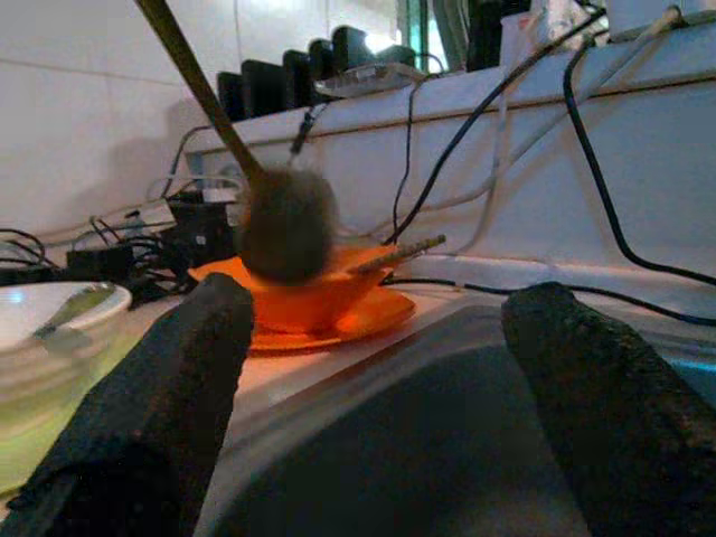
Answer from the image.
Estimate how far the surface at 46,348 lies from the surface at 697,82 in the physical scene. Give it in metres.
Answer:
0.47 metres
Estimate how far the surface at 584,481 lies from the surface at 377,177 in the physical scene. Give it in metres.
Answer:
0.51 metres
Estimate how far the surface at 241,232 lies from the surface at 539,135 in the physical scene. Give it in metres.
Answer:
0.30 metres
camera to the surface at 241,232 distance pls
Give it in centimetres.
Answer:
16 centimetres
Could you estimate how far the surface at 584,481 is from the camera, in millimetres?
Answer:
72 millimetres
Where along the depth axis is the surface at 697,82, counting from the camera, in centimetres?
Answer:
35 centimetres
